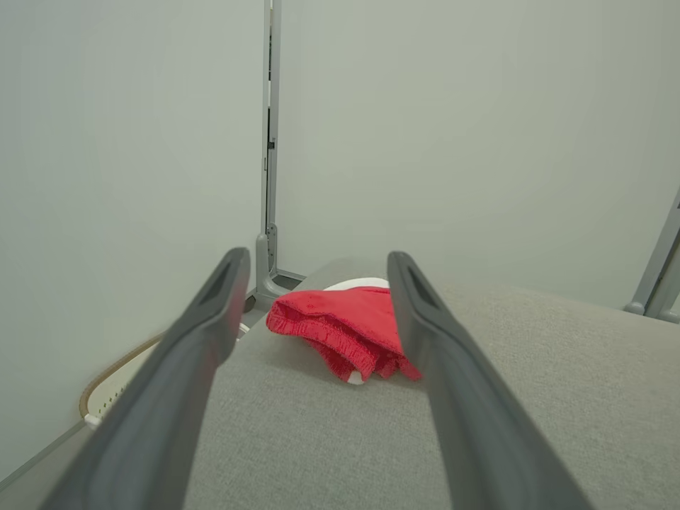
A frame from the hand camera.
Q1. How far would I have to move to get from point 54,112 to the garment at 343,326 in a straight line? Reply in plain English.
A1. Looks like 47.7 cm.

Q2. please estimate depth for point 54,112
Reply in plain English.
A2. It's 41.9 cm away.

Q3. How far is point 512,340 to point 193,120? Reply in plain English.
A3. Roughly 65.8 cm.

Q4. what is distance of the garment at 343,326 to the camera
Reply in plain English.
A4. Somewhere near 33.6 cm.

Q5. Camera distance of point 571,431? Reply in plain English.
A5. Estimated at 31.5 cm.

